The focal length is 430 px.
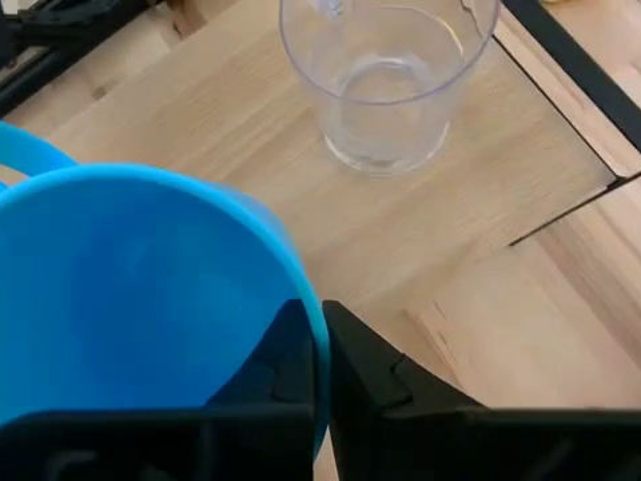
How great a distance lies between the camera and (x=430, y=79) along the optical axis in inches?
8.84

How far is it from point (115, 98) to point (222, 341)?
183 millimetres

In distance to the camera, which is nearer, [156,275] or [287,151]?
[156,275]

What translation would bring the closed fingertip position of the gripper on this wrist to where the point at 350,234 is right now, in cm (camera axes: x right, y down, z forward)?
(1.3, -2.2, 10.4)

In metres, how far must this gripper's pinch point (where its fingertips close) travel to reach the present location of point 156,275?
0.058

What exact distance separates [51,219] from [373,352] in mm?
80

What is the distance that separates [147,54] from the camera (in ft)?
1.386

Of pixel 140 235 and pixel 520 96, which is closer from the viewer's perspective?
pixel 140 235

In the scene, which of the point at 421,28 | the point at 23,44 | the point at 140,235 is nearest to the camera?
the point at 140,235

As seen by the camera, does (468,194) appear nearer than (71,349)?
No

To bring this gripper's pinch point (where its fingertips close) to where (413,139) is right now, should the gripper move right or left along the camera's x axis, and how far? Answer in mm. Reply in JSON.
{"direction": "right", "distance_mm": 40}

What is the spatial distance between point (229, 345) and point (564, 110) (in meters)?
0.189

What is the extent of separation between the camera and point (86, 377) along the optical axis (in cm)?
11.9

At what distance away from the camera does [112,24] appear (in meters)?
0.423

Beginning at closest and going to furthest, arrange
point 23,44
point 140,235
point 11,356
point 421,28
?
point 11,356, point 140,235, point 421,28, point 23,44

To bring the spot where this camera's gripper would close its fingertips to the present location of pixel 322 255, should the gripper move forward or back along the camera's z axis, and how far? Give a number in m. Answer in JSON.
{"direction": "forward", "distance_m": 0.103}

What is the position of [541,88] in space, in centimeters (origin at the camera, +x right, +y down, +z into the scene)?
(10.6, -7.3, 21.8)

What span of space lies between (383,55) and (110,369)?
0.646ft

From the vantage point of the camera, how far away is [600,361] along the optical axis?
0.330 m

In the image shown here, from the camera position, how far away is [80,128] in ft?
0.804

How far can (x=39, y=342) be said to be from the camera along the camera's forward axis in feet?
0.359

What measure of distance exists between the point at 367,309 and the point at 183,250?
0.334ft

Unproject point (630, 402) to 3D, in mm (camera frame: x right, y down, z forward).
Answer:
(218, 115, 323)

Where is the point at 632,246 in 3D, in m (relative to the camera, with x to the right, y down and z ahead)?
(0.232, 0.005, 0.343)

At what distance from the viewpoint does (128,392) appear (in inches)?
4.98

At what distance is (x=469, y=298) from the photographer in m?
0.348

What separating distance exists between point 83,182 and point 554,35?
20.4cm
